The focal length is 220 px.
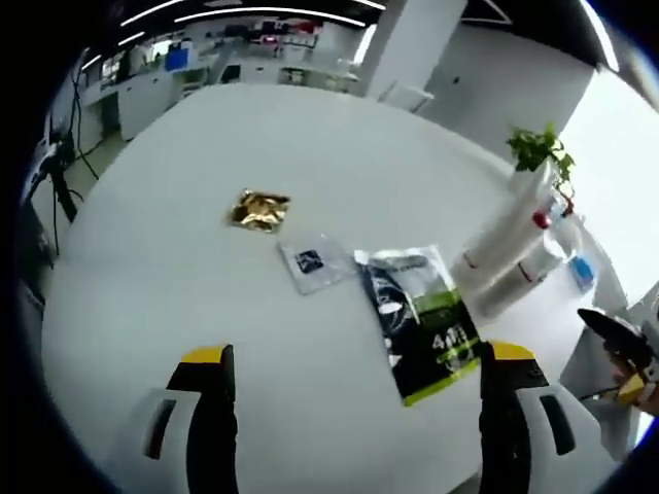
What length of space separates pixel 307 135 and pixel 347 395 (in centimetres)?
43.7

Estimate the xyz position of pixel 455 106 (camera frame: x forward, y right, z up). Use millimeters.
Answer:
(2208, 1414, 1985)

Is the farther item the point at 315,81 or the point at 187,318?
the point at 315,81

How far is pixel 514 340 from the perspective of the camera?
0.740 ft

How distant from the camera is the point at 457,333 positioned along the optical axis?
0.670ft

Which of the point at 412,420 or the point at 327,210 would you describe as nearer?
the point at 412,420

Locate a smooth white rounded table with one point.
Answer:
(154,309)

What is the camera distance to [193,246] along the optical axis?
0.584 ft

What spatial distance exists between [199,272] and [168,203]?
0.122m

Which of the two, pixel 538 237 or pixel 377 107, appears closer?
pixel 538 237

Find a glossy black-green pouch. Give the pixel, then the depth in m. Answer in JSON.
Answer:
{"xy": [420, 319], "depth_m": 0.203}

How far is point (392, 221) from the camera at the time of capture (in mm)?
291

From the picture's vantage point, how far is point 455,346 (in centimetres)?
19.4

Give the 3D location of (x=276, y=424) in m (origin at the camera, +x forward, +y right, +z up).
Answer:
(0.114, -0.054, -0.124)

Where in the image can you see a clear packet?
(313, 262)

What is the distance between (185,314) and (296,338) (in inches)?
3.90

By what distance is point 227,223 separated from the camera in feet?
0.680

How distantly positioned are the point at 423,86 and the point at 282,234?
2931 mm

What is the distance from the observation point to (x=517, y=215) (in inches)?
6.72

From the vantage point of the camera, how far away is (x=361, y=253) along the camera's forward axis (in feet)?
0.775

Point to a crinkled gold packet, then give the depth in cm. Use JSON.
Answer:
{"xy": [258, 209], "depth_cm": 23.3}
